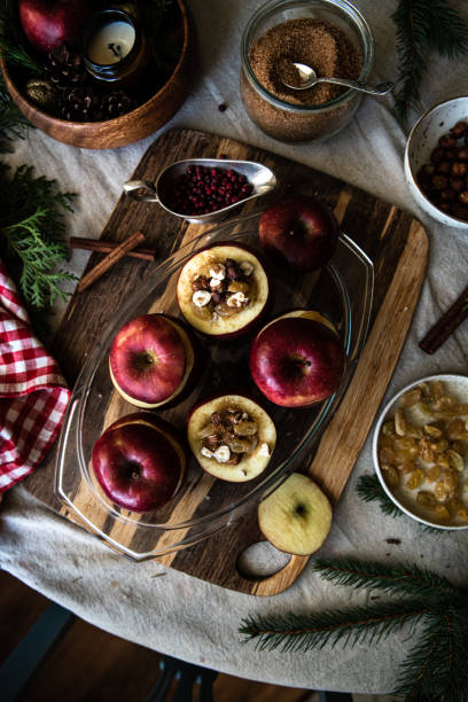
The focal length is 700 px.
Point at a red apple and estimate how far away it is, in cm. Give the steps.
Location: (139, 462)
Edge pixels: (131, 415), (148, 511)
Span in the image = √((148 − 131)² + (511 − 415)²) = 97 px
True span ≈ 7.4 cm
Depth = focal length × true span / span in the image = 700 × 7.4 / 97 = 53.4 cm
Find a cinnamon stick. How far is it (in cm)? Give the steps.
Location: (109, 248)
Edge pixels: (70, 241), (155, 255)
Span in the image = √((155 − 70)² + (255 − 241)²) = 86 px
True span ≈ 7.6 cm
Depth = focal length × true span / span in the image = 700 × 7.6 / 86 = 61.9 cm
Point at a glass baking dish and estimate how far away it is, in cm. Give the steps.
Location: (217, 376)
Edge pixels: (90, 528), (351, 242)
Span in the image = √((351 − 90)² + (528 − 242)²) = 387 px
True span ≈ 33.4 cm
Depth = focal length × true span / span in the image = 700 × 33.4 / 387 = 60.4 cm
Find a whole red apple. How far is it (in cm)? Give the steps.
Location: (297, 360)
Edge pixels: (250, 359), (344, 363)
Span in the image = √((344 − 250)² + (363 − 359)²) = 94 px
True span ≈ 7.0 cm
Depth = focal length × true span / span in the image = 700 × 7.0 / 94 = 52.1 cm
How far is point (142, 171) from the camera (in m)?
0.633
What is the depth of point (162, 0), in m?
0.588
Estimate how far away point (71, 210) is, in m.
0.640
